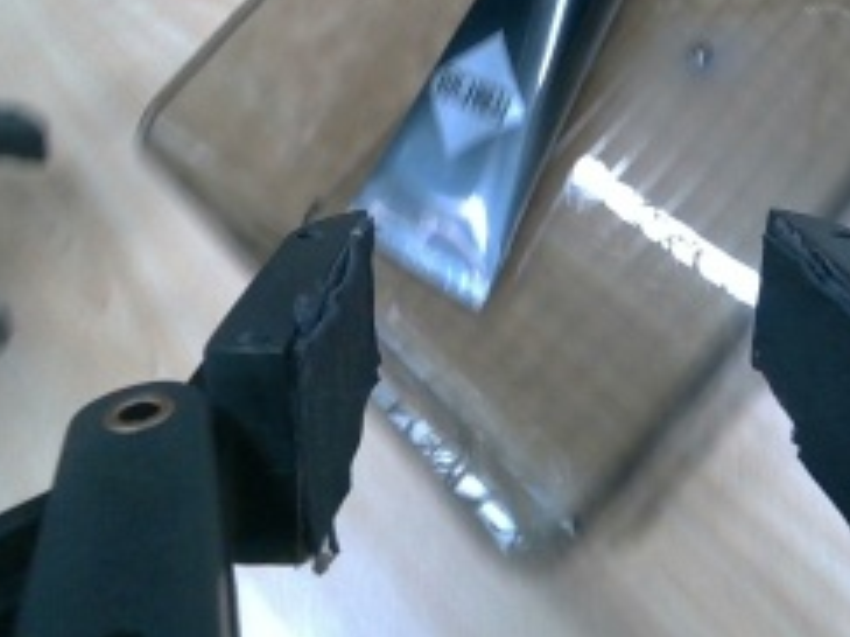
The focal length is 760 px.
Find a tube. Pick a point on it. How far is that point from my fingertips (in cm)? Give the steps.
Where the fingertips would meet: pixel (562, 267), depth ≈ 11.2 cm
Tube: pixel (445, 197), depth ≈ 23.8 cm
Forward = object depth − fingertip depth = 23.8 − 11.2 = 12.6 cm
Right of the fingertips ≈ -2.6 cm
Down from the fingertips ≈ -1.4 cm
Straight-line distance = √(forward² + right² + down²) = √(12.6² + (-2.6)² + (-1.4)²) = 12.9 cm
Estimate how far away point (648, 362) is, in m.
0.21
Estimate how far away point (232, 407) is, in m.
0.07
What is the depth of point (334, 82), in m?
0.24
